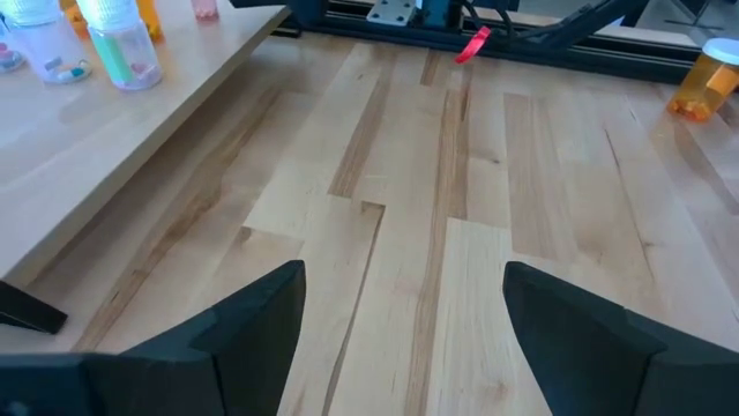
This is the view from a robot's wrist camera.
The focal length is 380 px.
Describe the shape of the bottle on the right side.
Roughly cylindrical
If I'm looking through this camera, how far away is the red scrap seen at column 472, row 45?
42.4 cm
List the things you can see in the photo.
Pill bottles, a wooden tabletop, a raised wooden board, a red strip, a dark metal frame with cables, and black gripper jaws are in view.
For my depth test, please say which of the spot at column 706, row 93 and the spot at column 619, row 66 is the farther object.
the spot at column 619, row 66
Tell me how far into the scene the spot at column 651, row 71 sits, measured from the camera.
41.5 cm
Find the depth of the orange bottle seen at column 704, row 81.
35.2 cm
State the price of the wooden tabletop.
Can't tell from the photo
